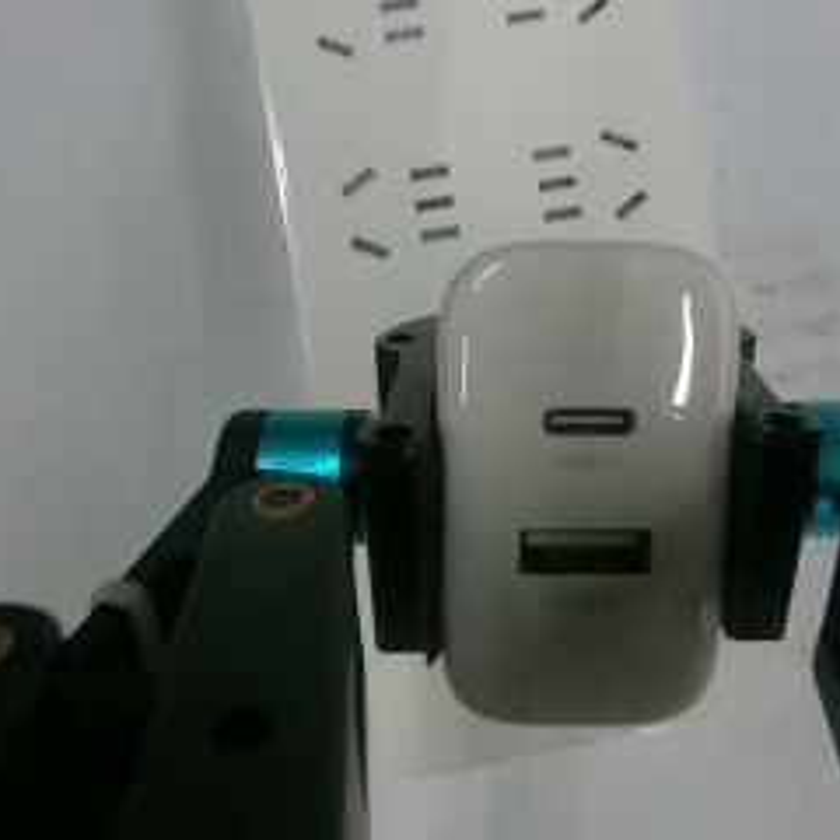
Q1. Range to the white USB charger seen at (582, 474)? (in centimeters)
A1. 8.6

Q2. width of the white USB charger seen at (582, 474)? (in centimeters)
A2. 3.2

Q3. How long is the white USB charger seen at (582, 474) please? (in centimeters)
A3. 5.8

